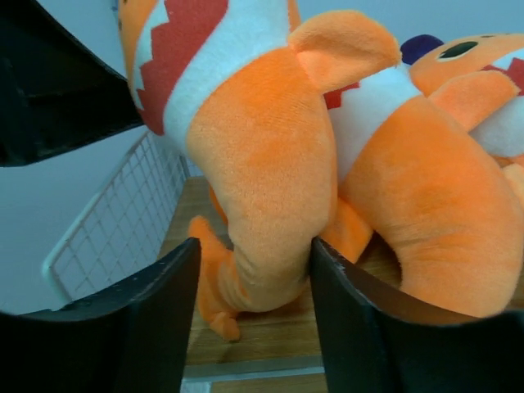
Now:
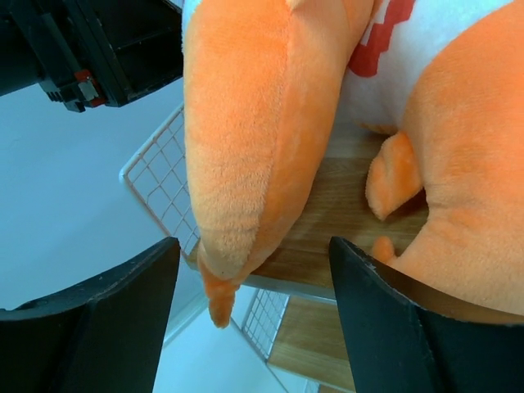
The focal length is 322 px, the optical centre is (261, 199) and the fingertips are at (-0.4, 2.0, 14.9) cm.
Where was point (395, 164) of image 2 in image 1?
[345, 222]
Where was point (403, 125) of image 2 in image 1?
[343, 189]
